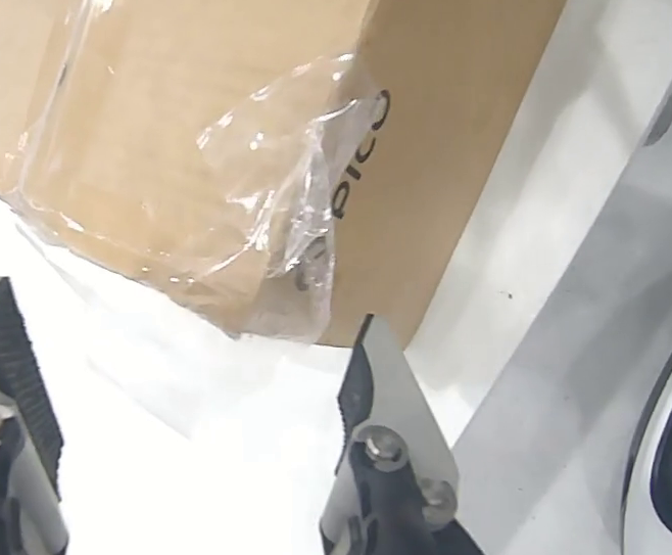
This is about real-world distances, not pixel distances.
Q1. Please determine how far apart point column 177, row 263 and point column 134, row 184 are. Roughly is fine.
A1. 35 mm.

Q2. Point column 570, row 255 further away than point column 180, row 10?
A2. Yes.

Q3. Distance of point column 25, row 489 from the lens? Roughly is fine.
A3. 75 mm.

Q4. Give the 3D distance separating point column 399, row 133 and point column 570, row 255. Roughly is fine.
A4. 128 mm.

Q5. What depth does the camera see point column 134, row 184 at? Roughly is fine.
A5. 162 mm.

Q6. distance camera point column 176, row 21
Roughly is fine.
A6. 164 mm.

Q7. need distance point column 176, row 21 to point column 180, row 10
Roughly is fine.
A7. 4 mm.

